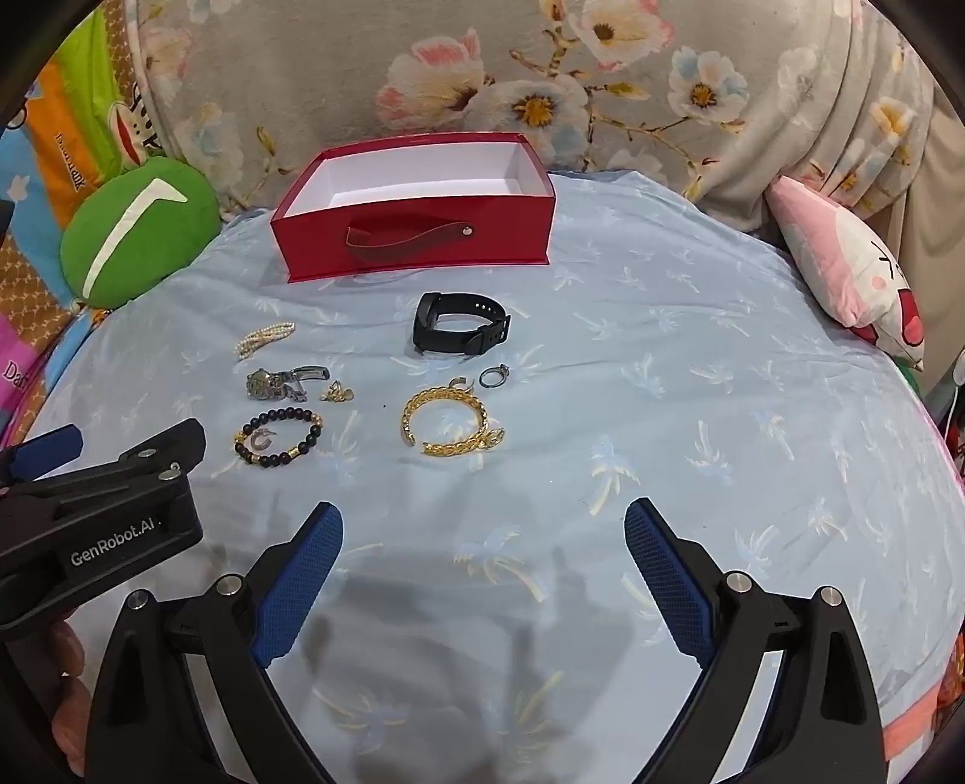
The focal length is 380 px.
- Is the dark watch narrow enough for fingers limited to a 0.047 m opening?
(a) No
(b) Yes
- (a)
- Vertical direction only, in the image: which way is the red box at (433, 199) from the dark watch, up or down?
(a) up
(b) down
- (a)
